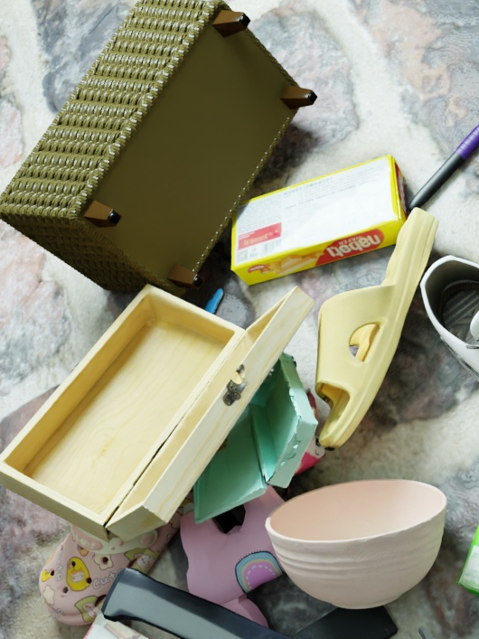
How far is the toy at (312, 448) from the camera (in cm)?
80.2
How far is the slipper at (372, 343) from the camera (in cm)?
80.2
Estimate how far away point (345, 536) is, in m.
0.66
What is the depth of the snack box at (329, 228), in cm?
92.2
